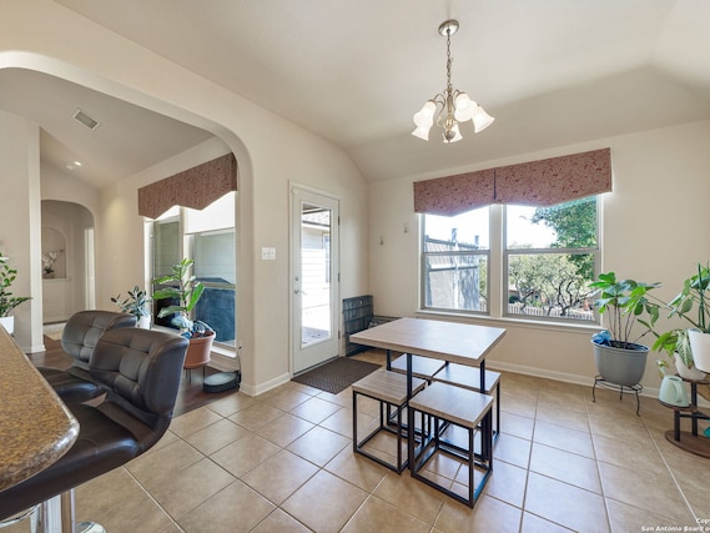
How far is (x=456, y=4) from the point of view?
5.91 ft

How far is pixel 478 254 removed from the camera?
3.78 m

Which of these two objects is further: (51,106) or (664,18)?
(51,106)

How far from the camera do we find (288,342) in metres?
3.25

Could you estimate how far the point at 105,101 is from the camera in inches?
124

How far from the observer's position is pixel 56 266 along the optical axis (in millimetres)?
6444

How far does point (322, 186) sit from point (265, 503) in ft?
9.96

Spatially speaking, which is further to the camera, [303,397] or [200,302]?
[200,302]

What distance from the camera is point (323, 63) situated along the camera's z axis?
7.68 feet

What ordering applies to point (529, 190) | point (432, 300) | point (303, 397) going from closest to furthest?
point (303, 397), point (529, 190), point (432, 300)

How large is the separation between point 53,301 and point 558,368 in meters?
8.92

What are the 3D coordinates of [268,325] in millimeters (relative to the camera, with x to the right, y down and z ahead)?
(-857, 580, 3035)

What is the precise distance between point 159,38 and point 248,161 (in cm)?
104

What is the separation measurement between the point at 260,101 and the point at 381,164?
5.81 ft

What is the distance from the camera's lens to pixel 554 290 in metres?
3.37

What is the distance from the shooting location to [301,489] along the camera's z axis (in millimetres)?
1699

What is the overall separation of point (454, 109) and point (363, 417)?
2.32 m

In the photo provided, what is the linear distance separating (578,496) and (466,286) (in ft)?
7.97

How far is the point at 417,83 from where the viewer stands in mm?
2602

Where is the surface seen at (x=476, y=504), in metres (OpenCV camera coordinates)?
(0.63, 1.24, 1.61)

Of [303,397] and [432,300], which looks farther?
[432,300]

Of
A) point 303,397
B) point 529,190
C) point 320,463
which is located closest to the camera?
point 320,463

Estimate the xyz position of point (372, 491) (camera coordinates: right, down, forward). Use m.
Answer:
(0.09, 1.23, 1.69)
